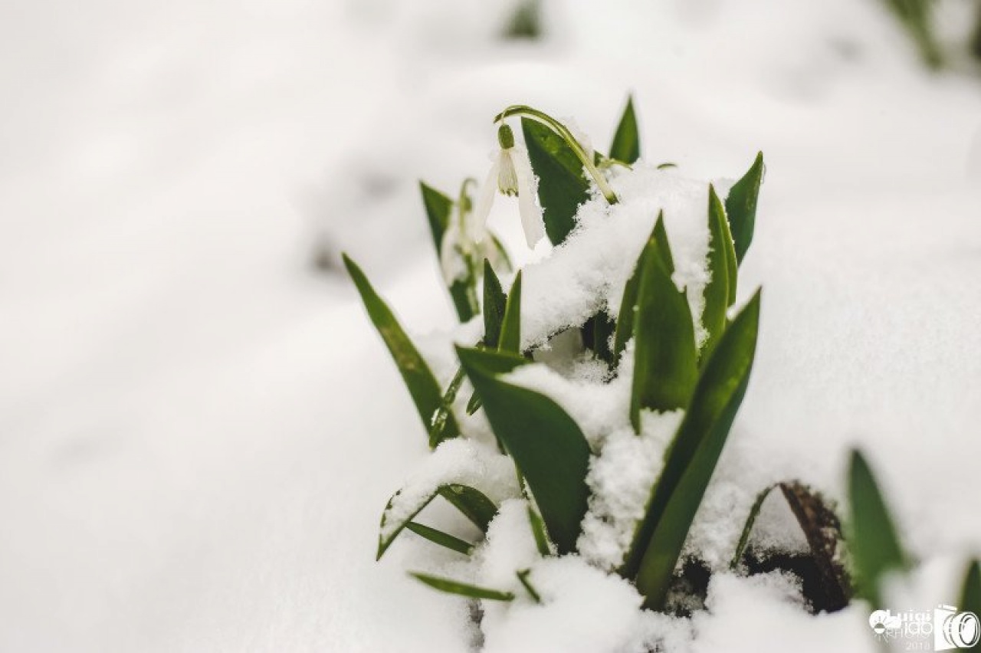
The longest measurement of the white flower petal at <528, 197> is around 2 centimetres.
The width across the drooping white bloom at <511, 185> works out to 1 centimetre.
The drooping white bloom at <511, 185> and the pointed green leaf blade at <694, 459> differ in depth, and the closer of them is the pointed green leaf blade.
